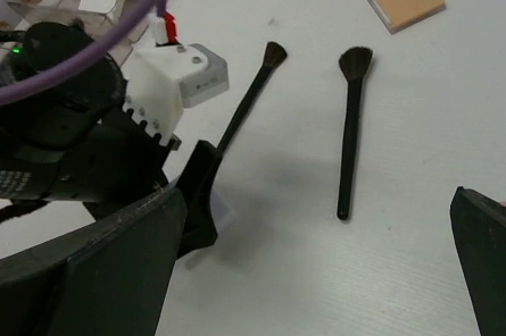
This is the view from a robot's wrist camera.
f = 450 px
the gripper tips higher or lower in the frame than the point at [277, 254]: higher
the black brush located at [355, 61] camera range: 47.0 cm
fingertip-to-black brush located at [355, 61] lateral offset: 4.1 cm to the right
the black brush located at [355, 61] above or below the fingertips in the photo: above
